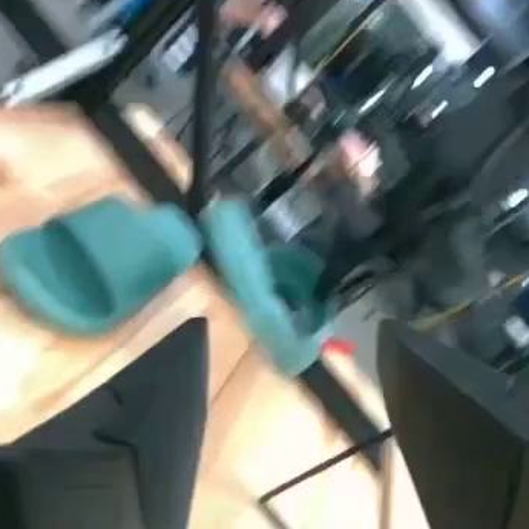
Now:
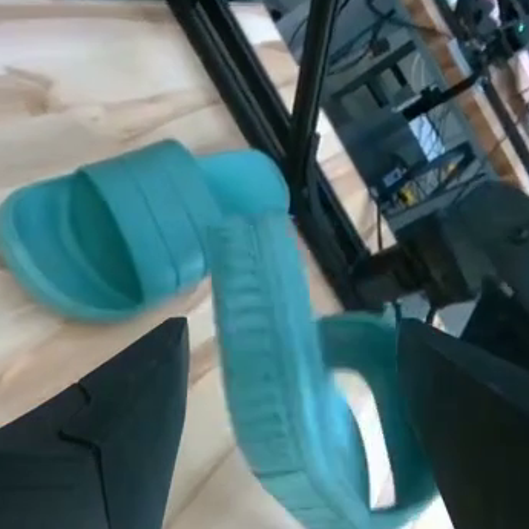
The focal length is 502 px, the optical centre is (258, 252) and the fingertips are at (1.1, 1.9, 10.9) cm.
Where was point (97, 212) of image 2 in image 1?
[67, 250]
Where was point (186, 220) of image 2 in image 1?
[138, 250]
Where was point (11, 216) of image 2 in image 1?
[10, 254]
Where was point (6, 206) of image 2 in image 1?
[3, 247]
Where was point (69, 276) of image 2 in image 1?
[62, 296]
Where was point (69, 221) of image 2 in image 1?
[48, 258]
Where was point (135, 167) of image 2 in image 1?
[93, 214]
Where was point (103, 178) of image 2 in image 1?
[72, 222]
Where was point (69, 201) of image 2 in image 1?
[45, 244]
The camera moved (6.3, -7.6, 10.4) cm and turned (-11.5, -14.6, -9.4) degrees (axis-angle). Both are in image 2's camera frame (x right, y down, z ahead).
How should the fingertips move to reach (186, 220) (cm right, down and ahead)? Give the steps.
Match in image 1: (138, 250)
Lens distortion: small
With the camera's turn undone = (138, 250) rotated by (11.5, 14.6, 9.4) degrees = (277, 140)
Disparity in x = 277 − 186 = 91 px
Pixels from centre = 277 − 258 = 19 px
Depth = (focal length × move right − pixels from centre × move ahead) / disparity = (502 × 6.3 − 19 × 10.4) / 91 = (3162.6 − 197.6) / 91 = 2965 / 91 = 32.6 cm
Right of the camera = (x − centre x) × depth / focal length = (186 − 258) × 32.6 / 502 = -4.7 cm
Down from the camera = (y − centre y) × depth / focal length = (220 − 252) × 32.6 / 502 = -2.1 cm
Offset = (right, down, depth) − fingertips = (-4.7, -2.1, 32.6) − (1.1, 1.9, 10.9) = (-5.8, -4.0, 21.7) cm
Would the fingertips close on that exact spot? no
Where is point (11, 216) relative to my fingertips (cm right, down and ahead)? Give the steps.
Match in image 1: (10, 254)
Lens distortion: small
With the camera's turn undone = (10, 254) rotated by (11.5, 14.6, 9.4) degrees = (161, 128)
Disparity in x = 161 − 11 = 150 px
Pixels from centre = 161 − 258 = -97 px
Depth = (focal length × move right − pixels from centre × move ahead) / disparity = (502 × 6.3 − (-97) × 10.4) / 150 = (3162.6 − (-1008.8)) / 150 = 4171.4 / 150 = 27.8 cm
Right of the camera = (x − centre x) × depth / focal length = (11 − 258) × 27.8 / 502 = -13.7 cm
Down from the camera = (y − centre y) × depth / focal length = (216 − 252) × 27.8 / 502 = -2.0 cm
Offset = (right, down, depth) − fingertips = (-13.7, -2.0, 27.8) − (1.1, 1.9, 10.9) = (-14.8, -3.9, 16.9) cm
Would the fingertips close on that exact spot? no
